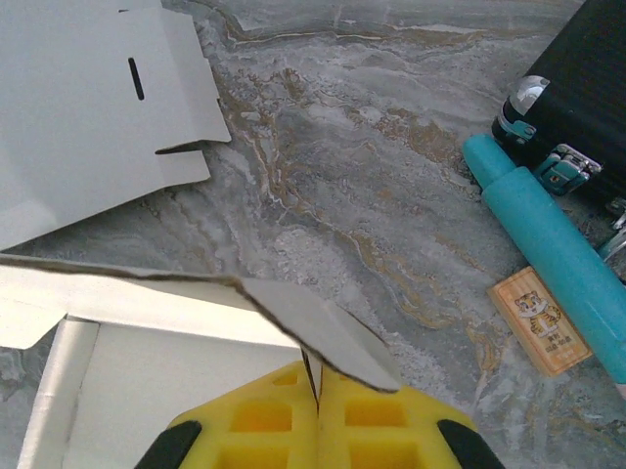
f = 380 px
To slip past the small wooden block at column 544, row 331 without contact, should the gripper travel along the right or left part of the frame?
Left.

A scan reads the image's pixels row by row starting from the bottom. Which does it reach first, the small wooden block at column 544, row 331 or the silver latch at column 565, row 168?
The small wooden block.

